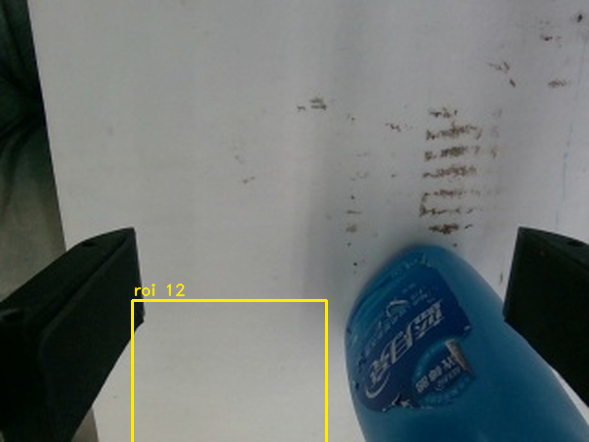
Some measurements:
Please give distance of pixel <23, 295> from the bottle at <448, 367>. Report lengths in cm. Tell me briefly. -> Around 14.9 centimetres.
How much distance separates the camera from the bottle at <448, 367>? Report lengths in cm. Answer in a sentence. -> It's about 15.9 centimetres away.
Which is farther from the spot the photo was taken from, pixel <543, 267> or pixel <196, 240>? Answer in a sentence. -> The more distant is pixel <196, 240>.
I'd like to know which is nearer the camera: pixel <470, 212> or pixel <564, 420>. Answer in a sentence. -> Pretty sure it's pixel <564, 420>.
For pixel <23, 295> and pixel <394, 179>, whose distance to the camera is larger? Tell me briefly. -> Probably pixel <394, 179>.
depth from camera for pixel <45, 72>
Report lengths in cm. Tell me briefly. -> 22.7 centimetres from the camera.
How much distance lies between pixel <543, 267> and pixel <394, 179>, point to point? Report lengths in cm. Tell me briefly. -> Straight line: 14.8 centimetres.
